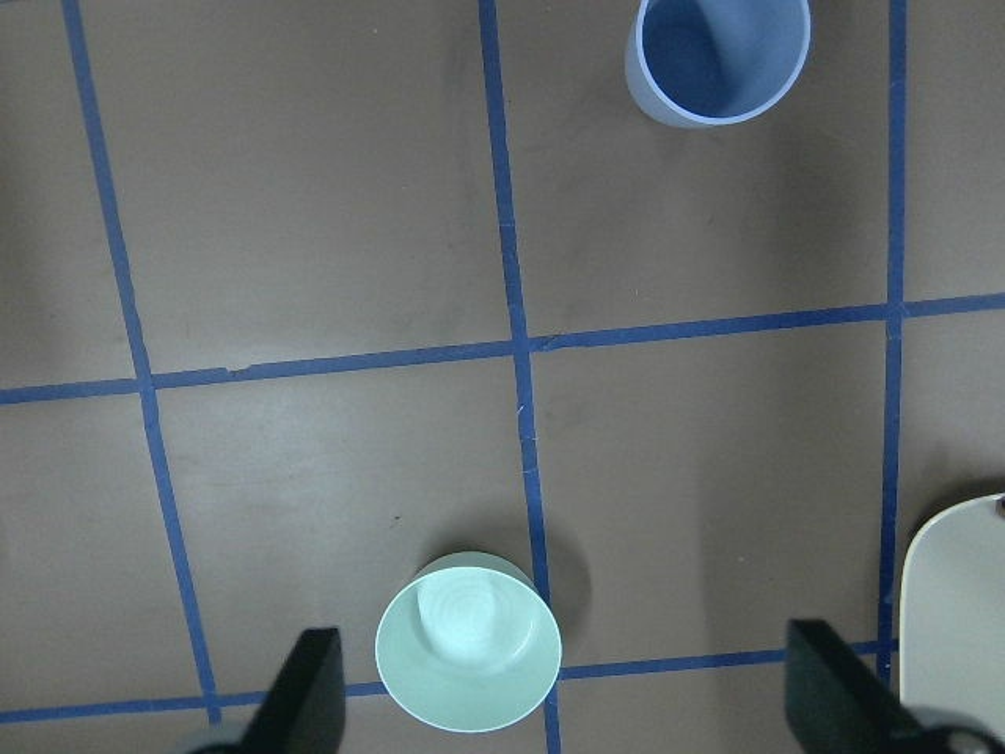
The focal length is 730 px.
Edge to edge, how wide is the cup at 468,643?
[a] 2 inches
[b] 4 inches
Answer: b
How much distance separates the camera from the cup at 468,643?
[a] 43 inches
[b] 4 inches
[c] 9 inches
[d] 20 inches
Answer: d
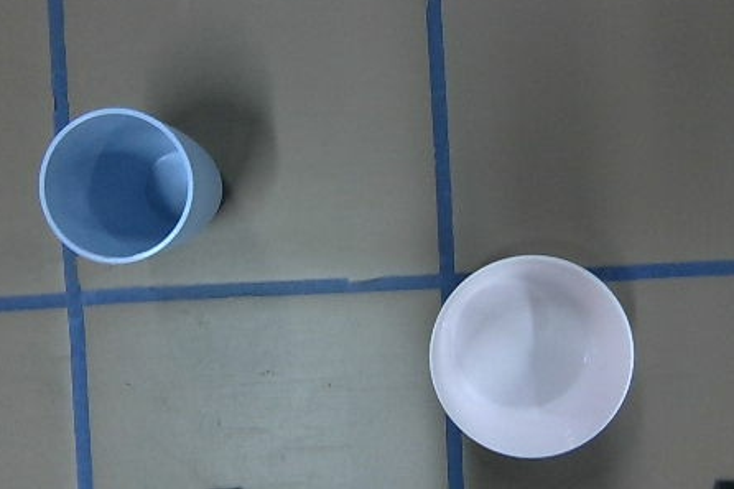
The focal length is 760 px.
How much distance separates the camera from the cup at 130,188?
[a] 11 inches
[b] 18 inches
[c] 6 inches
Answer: b
